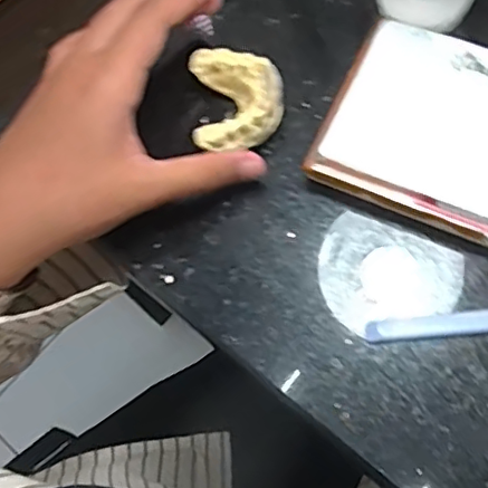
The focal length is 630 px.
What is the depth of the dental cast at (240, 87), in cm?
31.1
